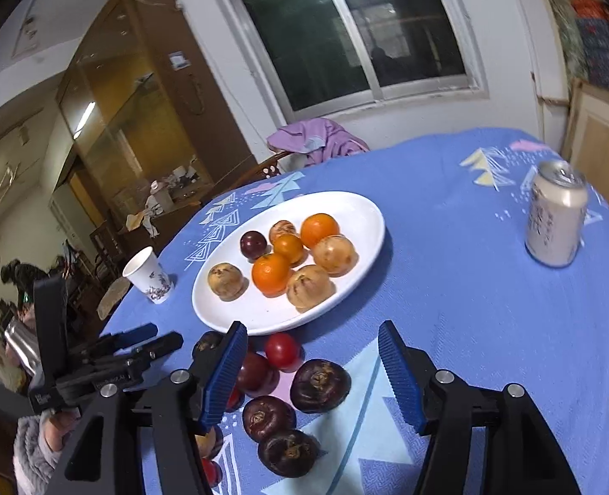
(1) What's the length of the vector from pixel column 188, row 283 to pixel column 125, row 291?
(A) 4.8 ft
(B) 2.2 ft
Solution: (A)
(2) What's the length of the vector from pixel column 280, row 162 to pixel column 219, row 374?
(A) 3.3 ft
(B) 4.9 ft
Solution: (B)
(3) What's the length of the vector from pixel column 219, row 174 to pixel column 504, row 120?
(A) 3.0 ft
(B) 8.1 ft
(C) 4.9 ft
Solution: (C)
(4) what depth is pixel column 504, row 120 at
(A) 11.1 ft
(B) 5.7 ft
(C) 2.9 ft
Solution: (C)
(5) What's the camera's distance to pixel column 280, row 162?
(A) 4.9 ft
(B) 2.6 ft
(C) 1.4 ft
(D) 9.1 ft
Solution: (A)
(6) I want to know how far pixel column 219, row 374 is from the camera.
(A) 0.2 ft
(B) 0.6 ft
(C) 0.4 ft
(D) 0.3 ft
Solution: (D)
